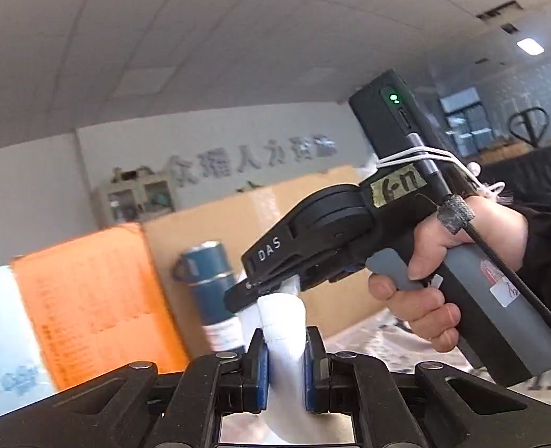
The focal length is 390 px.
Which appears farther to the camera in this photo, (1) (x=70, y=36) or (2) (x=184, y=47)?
(2) (x=184, y=47)

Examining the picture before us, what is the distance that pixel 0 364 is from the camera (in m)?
0.355

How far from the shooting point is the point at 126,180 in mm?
3813

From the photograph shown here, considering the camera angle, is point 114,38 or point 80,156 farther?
point 80,156

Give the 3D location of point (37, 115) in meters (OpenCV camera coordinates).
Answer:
(-2.240, -1.043, 3.117)

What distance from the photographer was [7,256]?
10.458 ft

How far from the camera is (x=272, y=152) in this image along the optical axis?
5233 millimetres

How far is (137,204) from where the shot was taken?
3814mm

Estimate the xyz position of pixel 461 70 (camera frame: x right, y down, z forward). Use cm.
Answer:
(301.8, -255.8, 559.0)

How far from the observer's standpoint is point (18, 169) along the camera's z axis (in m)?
3.412

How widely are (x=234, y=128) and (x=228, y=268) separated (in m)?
4.671

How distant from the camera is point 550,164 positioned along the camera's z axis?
4.543 ft

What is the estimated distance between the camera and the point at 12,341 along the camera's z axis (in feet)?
1.232

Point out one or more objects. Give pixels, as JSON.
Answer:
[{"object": "white garment", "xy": [282, 337]}]

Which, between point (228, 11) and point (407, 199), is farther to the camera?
point (228, 11)

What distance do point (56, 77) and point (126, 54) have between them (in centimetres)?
61.4

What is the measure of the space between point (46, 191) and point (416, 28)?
444.1 centimetres

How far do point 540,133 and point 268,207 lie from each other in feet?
8.827
